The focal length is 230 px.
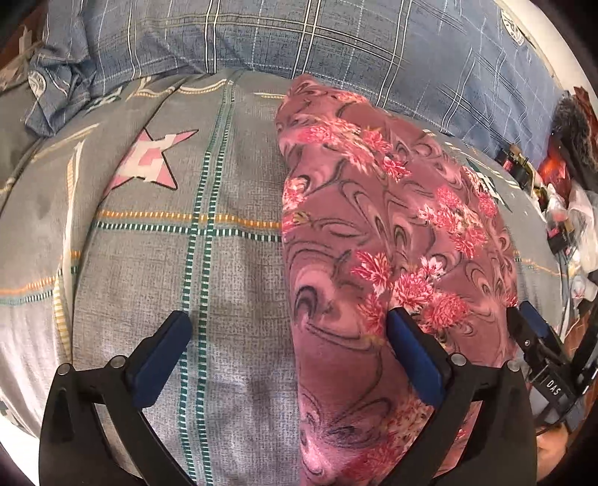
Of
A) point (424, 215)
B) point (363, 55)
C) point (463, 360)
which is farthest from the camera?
point (363, 55)

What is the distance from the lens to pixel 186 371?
0.090 m

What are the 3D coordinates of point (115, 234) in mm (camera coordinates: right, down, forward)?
(-106, -7, 110)

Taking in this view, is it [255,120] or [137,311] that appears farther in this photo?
[255,120]

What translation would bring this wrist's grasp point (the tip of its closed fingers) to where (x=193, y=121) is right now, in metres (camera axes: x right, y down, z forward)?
(-0.085, -0.144, 0.037)

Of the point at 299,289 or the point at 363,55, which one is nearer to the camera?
the point at 299,289

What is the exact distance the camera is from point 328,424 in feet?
0.233

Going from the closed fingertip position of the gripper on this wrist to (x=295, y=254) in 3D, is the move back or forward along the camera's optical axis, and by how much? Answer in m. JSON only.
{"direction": "back", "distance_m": 0.028}

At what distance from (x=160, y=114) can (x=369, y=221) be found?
8.14 inches

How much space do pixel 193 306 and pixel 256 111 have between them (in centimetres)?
18.0

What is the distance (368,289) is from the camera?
97 millimetres

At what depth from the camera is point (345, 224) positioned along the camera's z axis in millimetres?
107

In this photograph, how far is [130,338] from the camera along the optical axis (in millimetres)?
89

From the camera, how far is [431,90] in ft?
0.936

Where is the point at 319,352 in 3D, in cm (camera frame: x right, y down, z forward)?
(1.1, 4.2, 8.5)

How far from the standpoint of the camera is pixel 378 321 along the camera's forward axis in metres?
0.094

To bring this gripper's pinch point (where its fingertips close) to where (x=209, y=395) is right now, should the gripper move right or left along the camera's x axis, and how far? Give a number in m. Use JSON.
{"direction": "left", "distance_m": 0.039}

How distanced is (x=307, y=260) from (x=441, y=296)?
91 mm

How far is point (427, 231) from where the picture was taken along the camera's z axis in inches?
5.35

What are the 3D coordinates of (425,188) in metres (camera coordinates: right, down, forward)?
(0.106, -0.045, 0.155)

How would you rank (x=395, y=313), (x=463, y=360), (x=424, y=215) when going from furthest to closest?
(x=424, y=215) > (x=395, y=313) > (x=463, y=360)

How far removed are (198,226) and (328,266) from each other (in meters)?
0.077

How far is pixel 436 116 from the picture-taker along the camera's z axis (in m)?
0.324

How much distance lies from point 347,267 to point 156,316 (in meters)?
0.096

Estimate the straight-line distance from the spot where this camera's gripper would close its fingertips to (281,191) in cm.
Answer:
7.2

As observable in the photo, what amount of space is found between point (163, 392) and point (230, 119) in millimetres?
207

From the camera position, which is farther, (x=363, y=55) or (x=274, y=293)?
(x=363, y=55)
